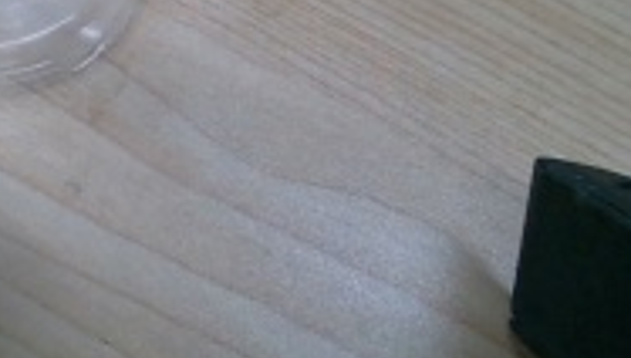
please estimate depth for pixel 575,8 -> roughly 13.9 centimeters
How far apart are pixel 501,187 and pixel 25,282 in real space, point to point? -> roughly 7.2 centimeters
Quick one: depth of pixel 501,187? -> roughly 11.9 centimeters
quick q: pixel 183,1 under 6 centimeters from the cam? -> no
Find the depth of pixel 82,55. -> roughly 11.4 centimeters
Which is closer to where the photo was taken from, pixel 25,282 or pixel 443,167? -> pixel 25,282
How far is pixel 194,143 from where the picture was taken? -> roughly 11.2 centimeters
